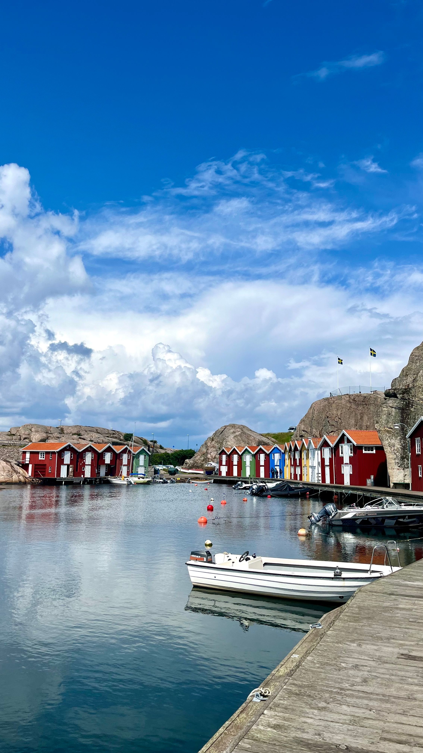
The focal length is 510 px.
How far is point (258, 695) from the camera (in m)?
7.957
